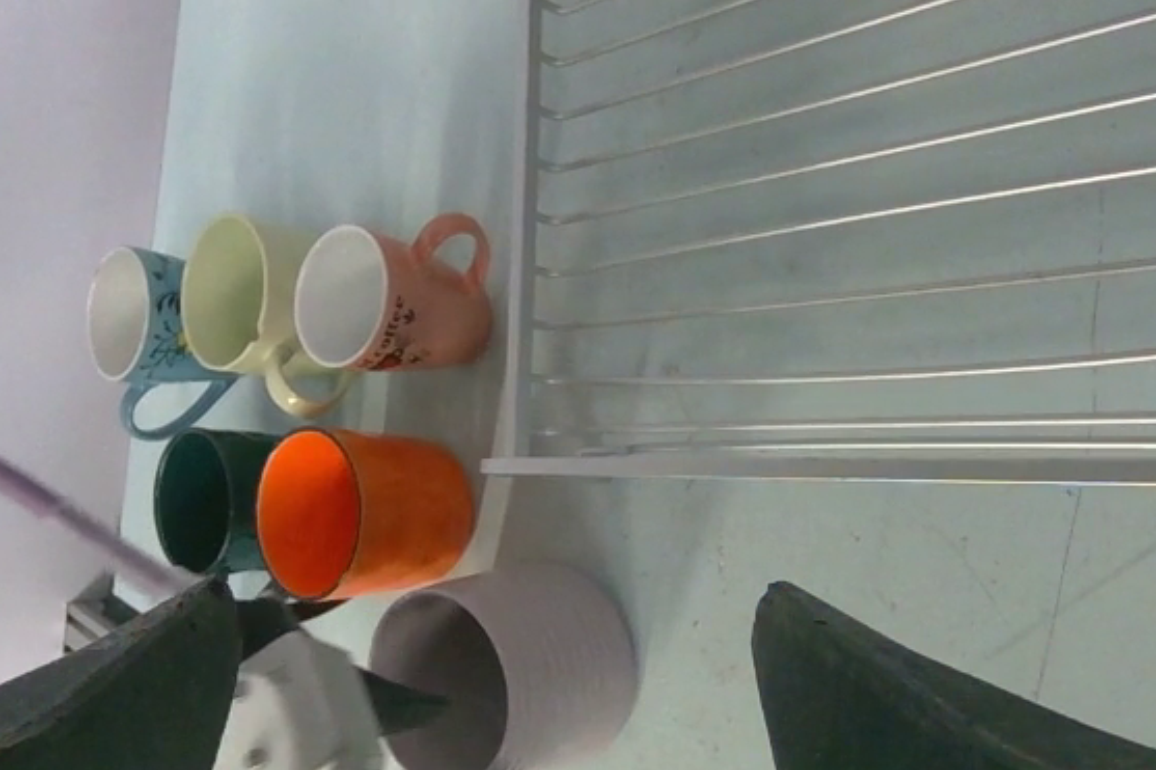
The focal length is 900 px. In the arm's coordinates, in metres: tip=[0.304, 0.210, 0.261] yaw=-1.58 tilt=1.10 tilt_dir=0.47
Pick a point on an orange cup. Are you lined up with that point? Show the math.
Orange cup: pixel (364, 495)
Where the gripper would land if lowered vertically: (941, 553)
Gap right in the picture ≈ -0.233 m
Gap up in the picture ≈ 0.023 m
Picture right, in the arm's axes = (cos(yaw), sin(yaw)) = (cos(-1.58), sin(-1.58)) = (-0.009, -1.000)
Picture up, in the arm's axes = (-sin(yaw), cos(yaw)) = (1.000, -0.009)
Move = gap right · picture right + gap up · picture up = -0.233 · (-0.009, -1.000) + 0.023 · (1.000, -0.009) = (0.025, 0.233) m
Target = tip + move = (0.304, 0.210) + (0.025, 0.233) = (0.329, 0.443) m
Length of the move = √(0.025² + 0.233²) = 0.234 m
Lined up (within 0.02 m)? 0.234 ≥ 0.02, so no
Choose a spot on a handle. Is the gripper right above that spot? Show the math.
Handle: pixel (449, 225)
Where the gripper would land if lowered vertically: (941, 553)
Gap right in the picture ≈ -0.193 m
Gap up in the picture ≈ 0.148 m
Picture right, in the arm's axes = (cos(yaw), sin(yaw)) = (cos(-1.58), sin(-1.58)) = (-0.009, -1.000)
Picture up, in the arm's axes = (-sin(yaw), cos(yaw)) = (1.000, -0.009)
Move = gap right · picture right + gap up · picture up = -0.193 · (-0.009, -1.000) + 0.148 · (1.000, -0.009) = (0.150, 0.192) m
Target = tip + move = (0.304, 0.210) + (0.150, 0.192) = (0.454, 0.402) m
Length of the move = √(0.150² + 0.192²) = 0.244 m
Lined up (within 0.02 m)? 0.244 ≥ 0.02, so no
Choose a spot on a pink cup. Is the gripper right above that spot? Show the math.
Pink cup: pixel (505, 640)
Where the gripper would land if lowered vertically: (941, 553)
Gap right in the picture ≈ -0.148 m
Gap up in the picture ≈ -0.038 m
Picture right, in the arm's axes = (cos(yaw), sin(yaw)) = (cos(-1.58), sin(-1.58)) = (-0.009, -1.000)
Picture up, in the arm's axes = (-sin(yaw), cos(yaw)) = (1.000, -0.009)
Move = gap right · picture right + gap up · picture up = -0.148 · (-0.009, -1.000) + (-0.038) · (1.000, -0.009) = (-0.037, 0.148) m
Target = tip + move = (0.304, 0.210) + (-0.037, 0.148) = (0.267, 0.358) m
Length of the move = √((-0.037)² + 0.148²) = 0.153 m
Lined up (within 0.02 m)? 0.153 ≥ 0.02, so no
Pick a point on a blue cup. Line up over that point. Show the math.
Blue cup: pixel (144, 360)
Where the gripper would land if lowered vertically: (941, 553)
Gap right in the picture ≈ -0.412 m
Gap up in the picture ≈ 0.105 m
Picture right, in the arm's axes = (cos(yaw), sin(yaw)) = (cos(-1.58), sin(-1.58)) = (-0.009, -1.000)
Picture up, in the arm's axes = (-sin(yaw), cos(yaw)) = (1.000, -0.009)
Move = gap right · picture right + gap up · picture up = -0.412 · (-0.009, -1.000) + 0.105 · (1.000, -0.009) = (0.109, 0.411) m
Target = tip + move = (0.304, 0.210) + (0.109, 0.411) = (0.413, 0.621) m
Length of the move = √(0.109² + 0.411²) = 0.425 m
Lined up before the move (within 0.02 m)? 0.425 ≥ 0.02, so no
